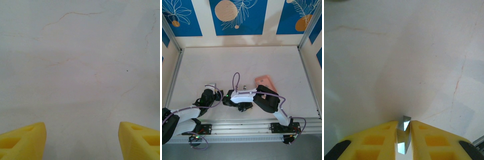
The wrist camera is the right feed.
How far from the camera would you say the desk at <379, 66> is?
0.065 metres.
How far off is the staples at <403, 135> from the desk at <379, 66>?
0.052 metres.
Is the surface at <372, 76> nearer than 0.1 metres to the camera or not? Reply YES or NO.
YES.
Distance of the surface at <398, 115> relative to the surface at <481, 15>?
0.095 metres.
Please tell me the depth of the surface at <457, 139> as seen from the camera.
0.065 metres.
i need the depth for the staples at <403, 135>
0.089 metres.
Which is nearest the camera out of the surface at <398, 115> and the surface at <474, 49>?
The surface at <398, 115>.
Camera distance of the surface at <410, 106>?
0.092 metres.
